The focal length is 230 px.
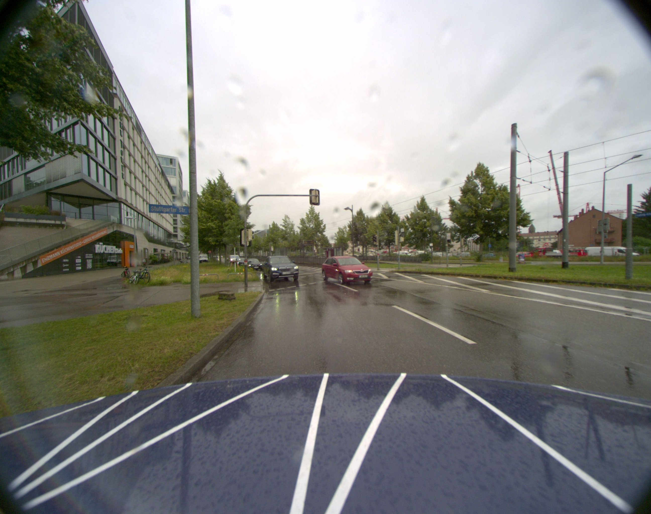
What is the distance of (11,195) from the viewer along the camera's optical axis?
3403cm

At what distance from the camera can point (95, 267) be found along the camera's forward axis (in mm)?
26070

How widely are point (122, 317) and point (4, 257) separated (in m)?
20.9

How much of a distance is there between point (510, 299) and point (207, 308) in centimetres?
961

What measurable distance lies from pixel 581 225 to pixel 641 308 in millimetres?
87107

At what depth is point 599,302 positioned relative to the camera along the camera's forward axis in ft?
21.2

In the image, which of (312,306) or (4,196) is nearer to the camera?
(312,306)

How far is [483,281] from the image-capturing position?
11286mm

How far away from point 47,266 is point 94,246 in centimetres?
791

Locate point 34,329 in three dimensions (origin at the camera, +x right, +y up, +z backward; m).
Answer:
(-6.91, -1.66, -5.40)

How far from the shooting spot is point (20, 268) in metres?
16.6

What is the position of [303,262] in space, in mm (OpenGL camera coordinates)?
(-3616, -405, -35650)

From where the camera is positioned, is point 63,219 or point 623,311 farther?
point 63,219

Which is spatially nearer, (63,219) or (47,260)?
(47,260)

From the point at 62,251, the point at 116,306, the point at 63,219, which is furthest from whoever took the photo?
the point at 63,219

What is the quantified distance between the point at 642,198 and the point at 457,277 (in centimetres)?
9731

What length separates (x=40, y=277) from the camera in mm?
18299

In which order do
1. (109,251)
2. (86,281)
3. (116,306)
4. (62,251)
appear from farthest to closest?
(109,251) → (62,251) → (86,281) → (116,306)

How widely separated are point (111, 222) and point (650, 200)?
121 m

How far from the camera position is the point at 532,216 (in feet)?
106

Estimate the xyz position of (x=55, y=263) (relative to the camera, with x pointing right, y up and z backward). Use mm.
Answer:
(-23794, -367, -20038)

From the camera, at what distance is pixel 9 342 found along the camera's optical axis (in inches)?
187

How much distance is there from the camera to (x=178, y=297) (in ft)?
32.8
